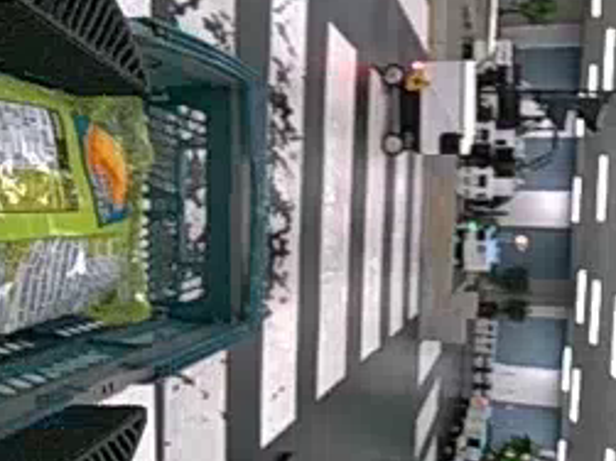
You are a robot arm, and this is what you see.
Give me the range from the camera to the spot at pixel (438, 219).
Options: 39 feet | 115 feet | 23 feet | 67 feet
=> 23 feet
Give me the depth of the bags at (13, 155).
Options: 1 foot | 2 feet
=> 1 foot
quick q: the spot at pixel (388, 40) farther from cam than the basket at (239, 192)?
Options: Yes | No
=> Yes
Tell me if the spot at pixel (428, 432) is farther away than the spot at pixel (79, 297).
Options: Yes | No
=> Yes
